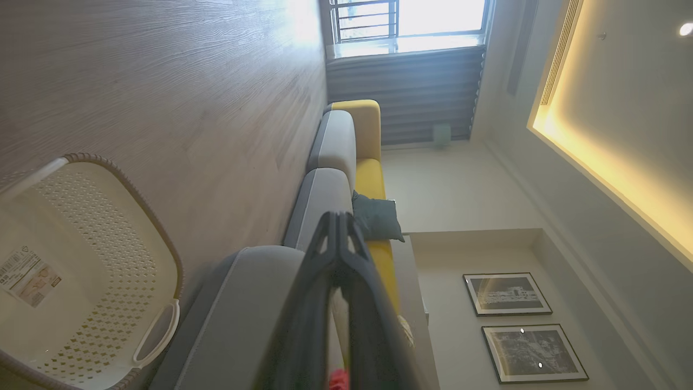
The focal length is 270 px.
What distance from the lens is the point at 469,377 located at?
1.731 meters

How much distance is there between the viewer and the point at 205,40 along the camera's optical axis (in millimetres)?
816

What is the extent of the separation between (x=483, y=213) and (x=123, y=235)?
278.8cm

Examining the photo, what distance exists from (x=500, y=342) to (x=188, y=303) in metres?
2.115

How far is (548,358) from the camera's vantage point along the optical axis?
176.5 centimetres

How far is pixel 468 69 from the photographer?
323.2 centimetres

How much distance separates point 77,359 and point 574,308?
110.60 inches

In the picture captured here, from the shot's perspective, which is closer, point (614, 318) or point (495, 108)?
point (614, 318)

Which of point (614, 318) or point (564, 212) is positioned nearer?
point (614, 318)

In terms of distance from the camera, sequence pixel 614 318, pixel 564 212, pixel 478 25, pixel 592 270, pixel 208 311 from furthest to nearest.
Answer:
pixel 478 25 → pixel 564 212 → pixel 592 270 → pixel 614 318 → pixel 208 311

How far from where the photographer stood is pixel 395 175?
3.248 meters

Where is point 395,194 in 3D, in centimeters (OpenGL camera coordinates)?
(56.7, -7.9, -295.6)

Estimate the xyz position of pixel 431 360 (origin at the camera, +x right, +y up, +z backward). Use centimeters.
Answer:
(52.0, -103.5, -156.7)

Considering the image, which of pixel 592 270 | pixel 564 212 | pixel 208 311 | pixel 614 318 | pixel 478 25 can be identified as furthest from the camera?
pixel 478 25

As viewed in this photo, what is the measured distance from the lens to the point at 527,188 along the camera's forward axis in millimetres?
2769

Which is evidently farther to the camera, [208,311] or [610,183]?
[610,183]

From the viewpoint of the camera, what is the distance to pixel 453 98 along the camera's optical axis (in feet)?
11.295

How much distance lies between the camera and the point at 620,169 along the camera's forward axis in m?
2.057

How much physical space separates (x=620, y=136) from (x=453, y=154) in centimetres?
165.3

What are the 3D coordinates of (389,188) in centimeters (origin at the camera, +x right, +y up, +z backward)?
(51.7, -1.3, -304.8)

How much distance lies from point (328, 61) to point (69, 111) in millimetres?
3175

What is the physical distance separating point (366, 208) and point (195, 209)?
1.464 meters

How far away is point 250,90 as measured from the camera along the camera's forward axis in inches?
44.70
